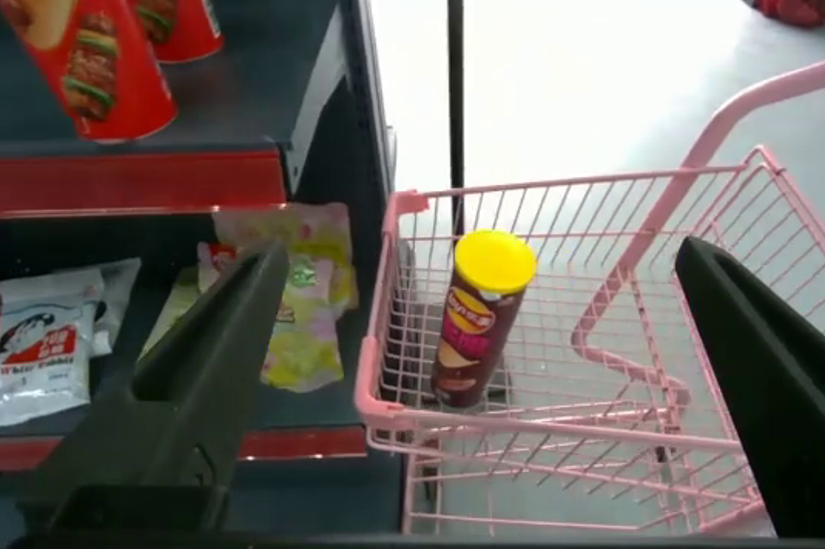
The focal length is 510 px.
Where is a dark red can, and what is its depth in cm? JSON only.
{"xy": [77, 30], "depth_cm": 29.5}
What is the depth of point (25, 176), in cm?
35.0
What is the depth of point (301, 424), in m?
0.65
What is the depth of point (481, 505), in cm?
101.3
